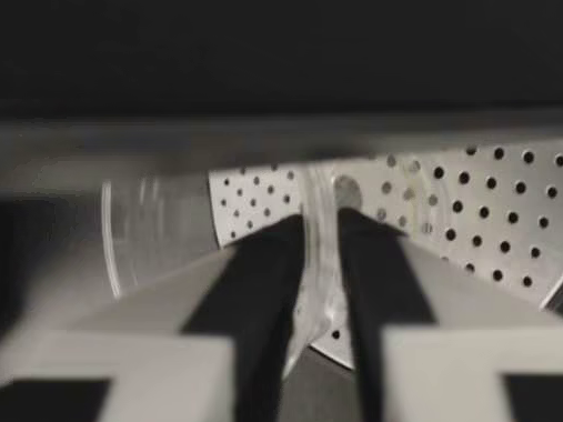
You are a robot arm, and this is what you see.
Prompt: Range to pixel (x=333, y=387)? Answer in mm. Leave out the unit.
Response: 291

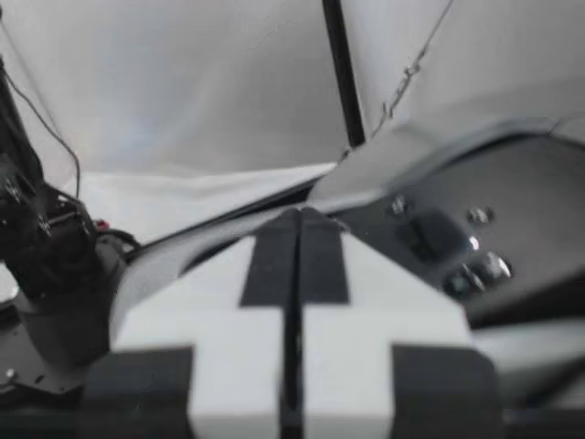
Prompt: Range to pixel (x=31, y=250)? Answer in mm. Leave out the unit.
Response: 562

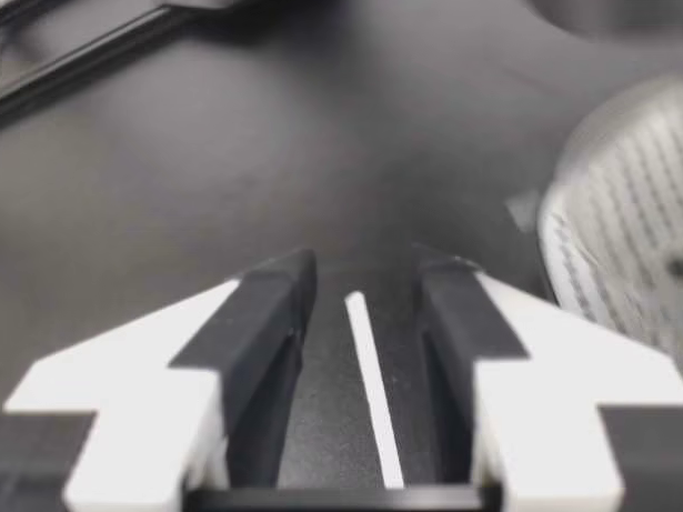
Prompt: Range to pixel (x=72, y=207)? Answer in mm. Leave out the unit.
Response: 542

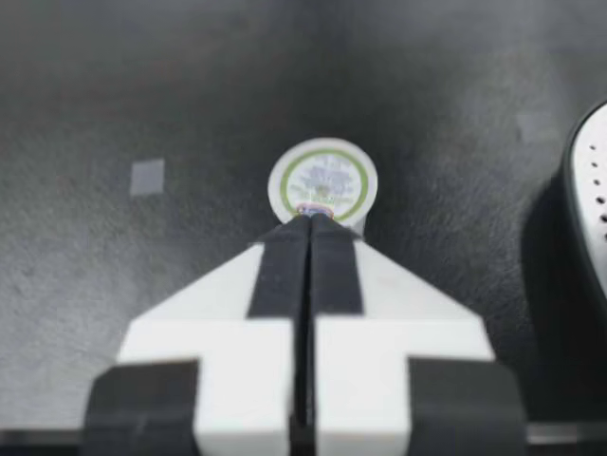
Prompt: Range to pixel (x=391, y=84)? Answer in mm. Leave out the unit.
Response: 346

